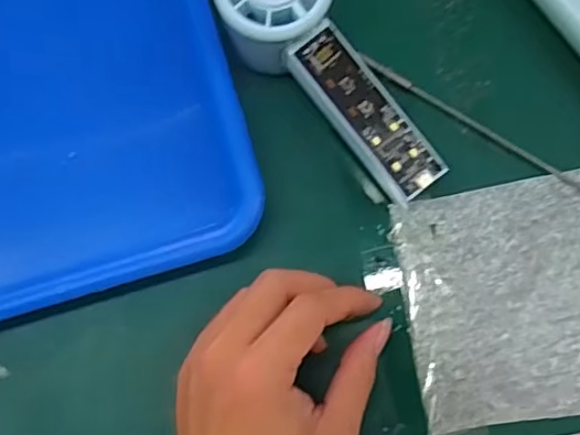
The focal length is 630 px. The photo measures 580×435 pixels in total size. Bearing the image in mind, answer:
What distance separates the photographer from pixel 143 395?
0.33 m

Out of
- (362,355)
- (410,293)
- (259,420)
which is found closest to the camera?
(259,420)

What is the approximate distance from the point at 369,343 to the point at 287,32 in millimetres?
155

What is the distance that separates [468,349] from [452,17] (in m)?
0.18

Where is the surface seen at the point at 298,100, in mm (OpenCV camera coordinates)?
(4, -63, 357)

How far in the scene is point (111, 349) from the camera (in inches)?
13.36

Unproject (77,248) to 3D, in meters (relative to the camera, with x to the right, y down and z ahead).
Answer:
(-0.141, 0.021, 0.416)

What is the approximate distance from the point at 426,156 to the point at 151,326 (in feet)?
0.56

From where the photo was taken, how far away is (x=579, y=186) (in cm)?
34.1

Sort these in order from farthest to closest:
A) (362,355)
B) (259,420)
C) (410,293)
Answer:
(410,293) > (362,355) > (259,420)

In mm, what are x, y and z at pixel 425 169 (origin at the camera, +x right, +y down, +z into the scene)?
(66, -23, 318)

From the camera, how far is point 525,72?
14.21 inches

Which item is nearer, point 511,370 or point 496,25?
point 511,370

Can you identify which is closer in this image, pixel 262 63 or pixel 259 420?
pixel 259 420

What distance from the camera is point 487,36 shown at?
365 millimetres

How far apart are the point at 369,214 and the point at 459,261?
0.05 m

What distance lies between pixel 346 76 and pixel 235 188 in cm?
7.9

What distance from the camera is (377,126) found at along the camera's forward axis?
322 millimetres

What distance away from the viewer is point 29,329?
1.151ft

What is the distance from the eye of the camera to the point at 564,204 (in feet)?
1.11

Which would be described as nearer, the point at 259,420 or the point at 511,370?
the point at 259,420

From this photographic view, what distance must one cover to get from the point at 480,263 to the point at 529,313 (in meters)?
0.04

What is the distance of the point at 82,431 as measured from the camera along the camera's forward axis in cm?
33.0
